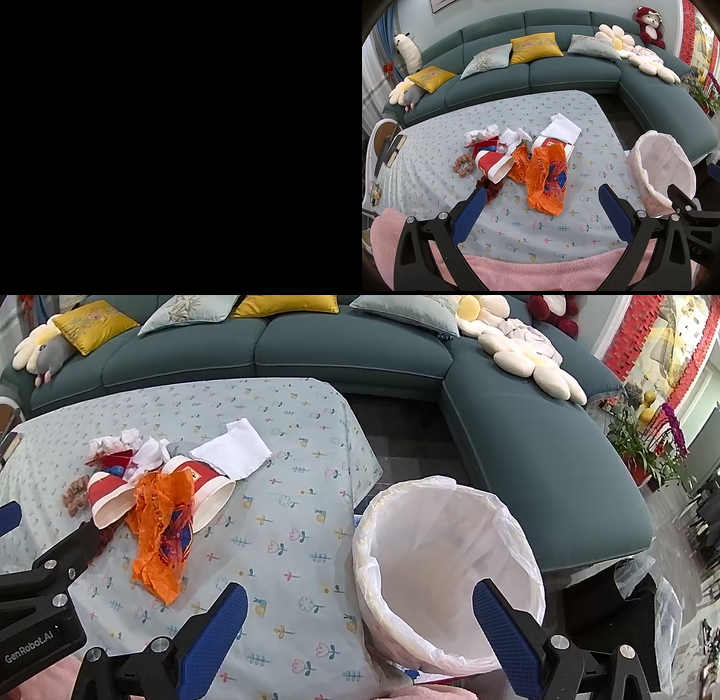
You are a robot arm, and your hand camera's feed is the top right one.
Range to the orange plastic bag at pixel (545, 176)? Use mm. Around 284 mm.
The flower-printed tablecloth at pixel (563, 226) — depth? Use mm. Around 245 mm.
Checking: how far is the flat white napkin at pixel (561, 129) from my camera right now? Use mm. Around 389 mm.
Compared with the tan scrunchie at pixel (464, 165), is the dark red scrunchie at pixel (492, 189) farther from the camera? No.
What's the depth of the surface at (445, 170) in this frame? Use mm. Around 358 mm.
Which object, the surface at (572, 228) or the surface at (580, 50), has more distance to the camera? The surface at (580, 50).
How far away from the viewer does the surface at (589, 162) sit? Use mm. Around 331 mm.
